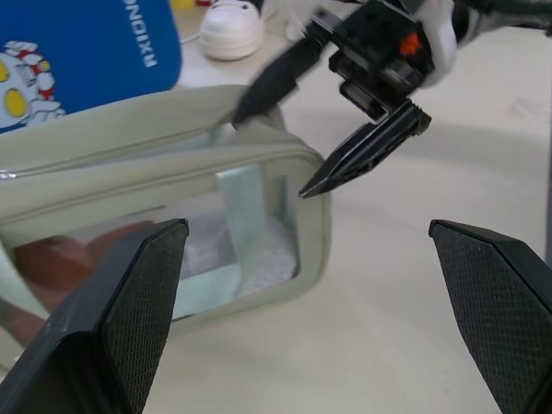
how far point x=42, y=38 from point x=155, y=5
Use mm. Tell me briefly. It's about 155 millimeters.
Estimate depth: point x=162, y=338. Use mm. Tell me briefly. About 80 millimeters from the camera.
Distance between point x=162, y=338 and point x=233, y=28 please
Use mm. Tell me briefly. roughly 558 millimeters
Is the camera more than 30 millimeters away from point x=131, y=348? yes
